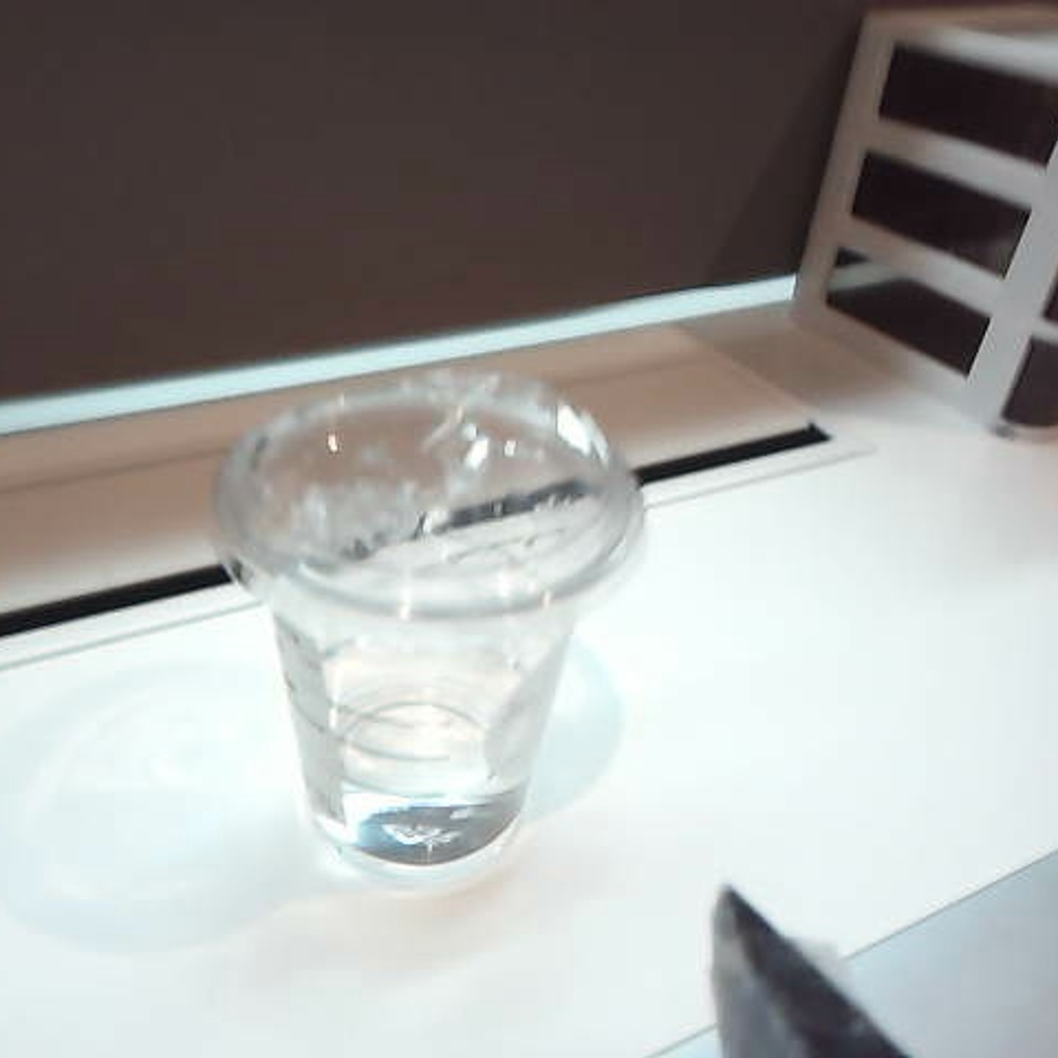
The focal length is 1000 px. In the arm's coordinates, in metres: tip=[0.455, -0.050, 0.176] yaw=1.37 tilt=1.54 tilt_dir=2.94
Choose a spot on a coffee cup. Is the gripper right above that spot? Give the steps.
Coffee cup: at (424, 620)
Spot straight below the gripper: below the picture
Offset right in the picture ≈ 0.009 m
Offset up in the picture ≈ 0.096 m
Picture right, in the arm's axes = (cos(yaw), sin(yaw)) = (cos(1.37), sin(1.37)) = (0.199, 0.980)
Picture up, in the arm's axes = (-sin(yaw), cos(yaw)) = (-0.980, 0.199)
Move = offset right * picture right + offset up * picture up = 0.009 * (0.199, 0.980) + 0.096 * (-0.980, 0.199) = (-0.092, 0.028) m
New position = tip + move = (0.455, -0.050) + (-0.092, 0.028) = (0.363, -0.022) m
Length of the move = sqrt((-0.092)^2 + 0.028^2) = 0.096 m
Lined up (within 0.02 m)? 0.096 >= 0.02, so no
